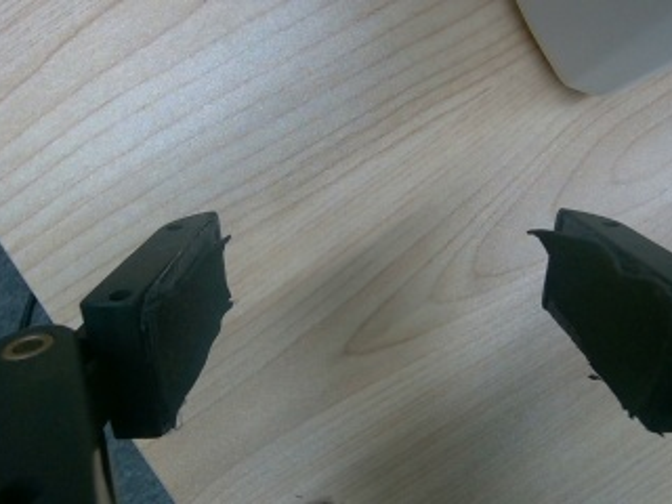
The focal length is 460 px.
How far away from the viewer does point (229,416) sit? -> 14.5cm
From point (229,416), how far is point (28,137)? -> 10.7cm
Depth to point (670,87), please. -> 13.9cm
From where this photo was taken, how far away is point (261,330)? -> 14.4cm
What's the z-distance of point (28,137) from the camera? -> 14.3cm
